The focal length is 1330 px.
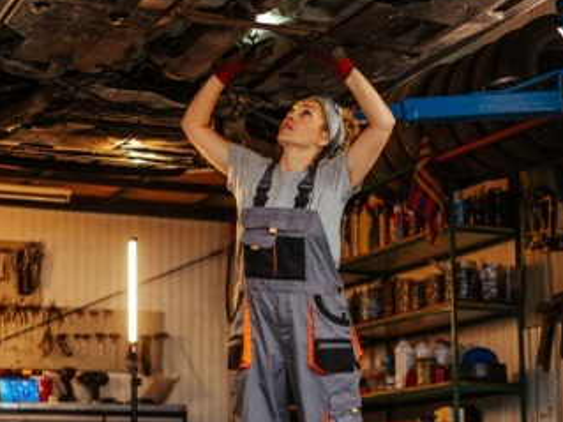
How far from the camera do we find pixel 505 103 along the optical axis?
15.5ft

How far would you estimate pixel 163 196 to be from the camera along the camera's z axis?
390 inches

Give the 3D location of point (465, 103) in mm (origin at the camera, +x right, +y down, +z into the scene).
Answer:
(639, -375, 4633)

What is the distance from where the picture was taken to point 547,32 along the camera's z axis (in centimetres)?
582

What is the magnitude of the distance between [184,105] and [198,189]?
4330 millimetres

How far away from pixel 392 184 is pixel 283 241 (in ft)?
12.4

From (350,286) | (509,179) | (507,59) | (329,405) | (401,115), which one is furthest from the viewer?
(350,286)

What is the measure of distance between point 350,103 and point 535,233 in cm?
174

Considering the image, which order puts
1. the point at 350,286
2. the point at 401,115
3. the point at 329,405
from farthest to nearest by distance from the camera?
1. the point at 350,286
2. the point at 401,115
3. the point at 329,405

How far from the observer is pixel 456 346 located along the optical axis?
6713mm

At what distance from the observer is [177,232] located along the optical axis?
10.2 metres

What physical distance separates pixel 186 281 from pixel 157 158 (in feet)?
12.9

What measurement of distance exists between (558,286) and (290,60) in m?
2.58

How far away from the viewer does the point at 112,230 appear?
10.0m

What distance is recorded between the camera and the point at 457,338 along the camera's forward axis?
7.09m

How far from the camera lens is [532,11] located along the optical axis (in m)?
7.19

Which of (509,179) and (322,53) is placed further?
(509,179)

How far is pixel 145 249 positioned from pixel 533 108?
225 inches

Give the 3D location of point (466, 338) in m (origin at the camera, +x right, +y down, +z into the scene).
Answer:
(1.06, 0.73, 7.59)

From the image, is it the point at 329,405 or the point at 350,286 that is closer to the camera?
the point at 329,405

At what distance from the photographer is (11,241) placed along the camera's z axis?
9.67 meters

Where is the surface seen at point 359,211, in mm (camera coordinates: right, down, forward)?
(481, 0, 8219)

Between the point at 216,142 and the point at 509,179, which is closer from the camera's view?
the point at 216,142
